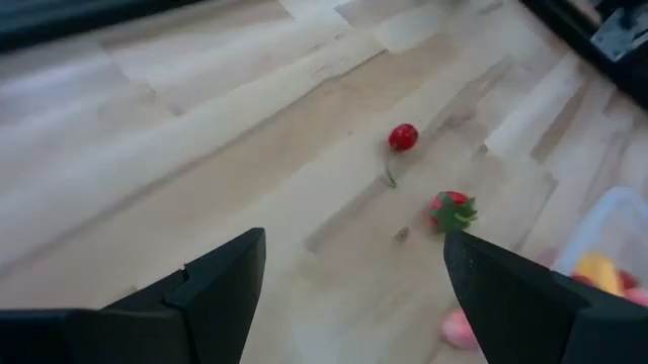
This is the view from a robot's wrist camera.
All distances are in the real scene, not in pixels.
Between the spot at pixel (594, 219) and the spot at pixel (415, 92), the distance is 192 millimetres.
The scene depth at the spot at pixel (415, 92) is 342 millimetres.
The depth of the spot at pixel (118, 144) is 224 millimetres.
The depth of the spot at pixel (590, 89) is 463 millimetres.
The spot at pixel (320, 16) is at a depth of 348 millimetres.
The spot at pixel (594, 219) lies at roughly 240 millimetres from the camera.
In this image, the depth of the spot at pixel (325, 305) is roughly 220 millimetres.
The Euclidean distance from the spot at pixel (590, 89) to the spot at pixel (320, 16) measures 403 millimetres.
